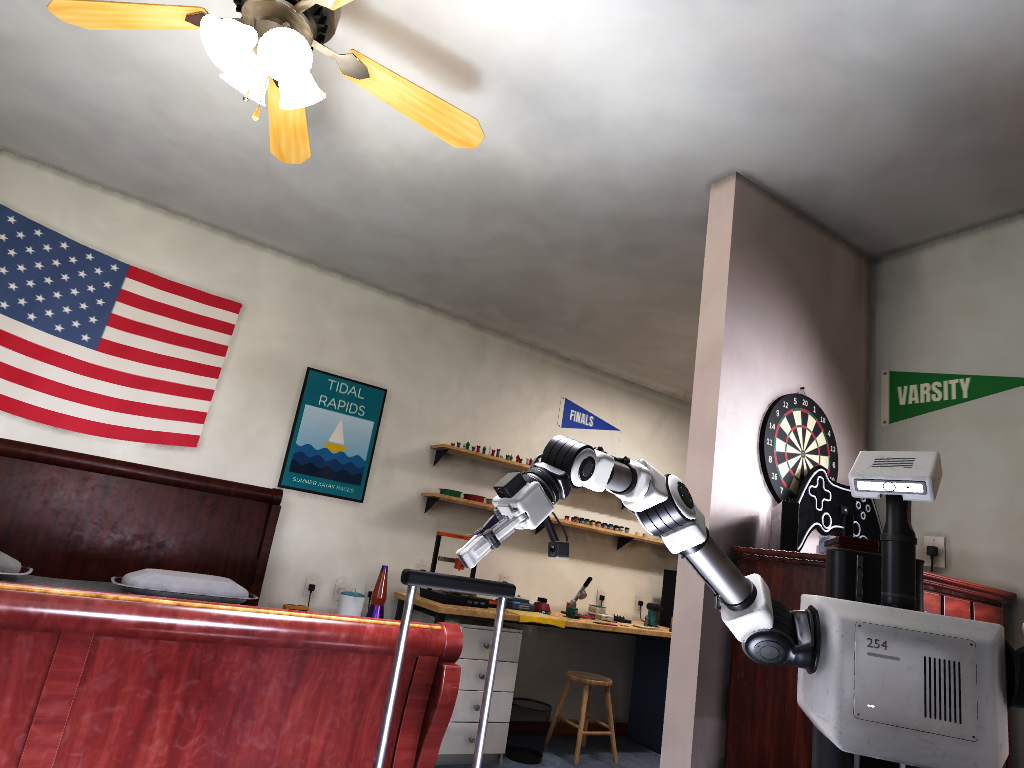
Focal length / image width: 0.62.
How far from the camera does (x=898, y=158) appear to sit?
224.2 cm

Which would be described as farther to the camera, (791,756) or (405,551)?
(405,551)

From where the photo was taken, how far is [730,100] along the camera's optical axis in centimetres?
210.0

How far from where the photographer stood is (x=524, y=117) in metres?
2.33

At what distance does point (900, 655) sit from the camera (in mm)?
1205

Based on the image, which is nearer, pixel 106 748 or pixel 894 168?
pixel 106 748

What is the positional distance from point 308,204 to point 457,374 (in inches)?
59.78

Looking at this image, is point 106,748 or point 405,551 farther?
point 405,551

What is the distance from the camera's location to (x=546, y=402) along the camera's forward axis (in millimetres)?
4639

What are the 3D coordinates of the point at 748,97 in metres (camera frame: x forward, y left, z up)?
(2.076, -0.760, 0.921)

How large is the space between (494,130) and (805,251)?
1336 mm

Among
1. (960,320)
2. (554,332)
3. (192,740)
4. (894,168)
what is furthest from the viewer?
(554,332)

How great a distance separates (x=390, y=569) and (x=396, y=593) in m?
0.14

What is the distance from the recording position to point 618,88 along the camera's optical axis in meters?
2.12

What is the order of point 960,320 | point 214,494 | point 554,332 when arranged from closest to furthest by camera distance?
point 960,320, point 214,494, point 554,332

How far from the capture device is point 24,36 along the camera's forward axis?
7.574 ft

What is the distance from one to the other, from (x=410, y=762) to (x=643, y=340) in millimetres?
3164

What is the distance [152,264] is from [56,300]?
0.47 meters

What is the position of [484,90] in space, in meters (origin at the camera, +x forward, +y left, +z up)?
(2.224, 0.095, 1.011)

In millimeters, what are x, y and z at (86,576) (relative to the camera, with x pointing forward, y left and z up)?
(2944, 1940, -878)

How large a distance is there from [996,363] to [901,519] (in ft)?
4.82

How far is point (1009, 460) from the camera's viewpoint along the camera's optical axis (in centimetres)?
224.2

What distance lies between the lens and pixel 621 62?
2015 millimetres
